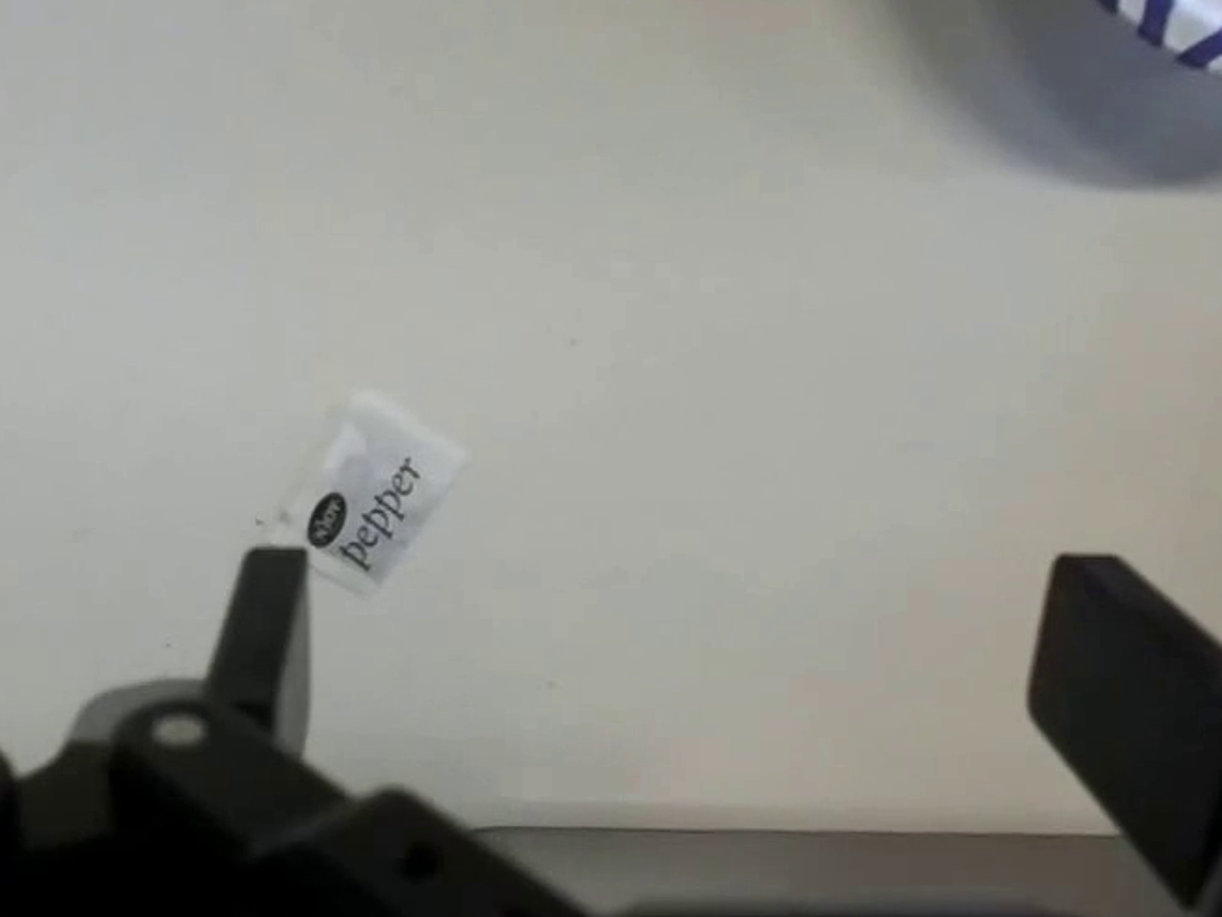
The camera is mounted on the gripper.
The true length of the small plain white sachet at (391,462), not its pixel size, is 4 cm.
Width-wise, the small plain white sachet at (391,462) comes in at 3 cm.
The picture puts the small plain white sachet at (391,462) at a depth of 29 cm.
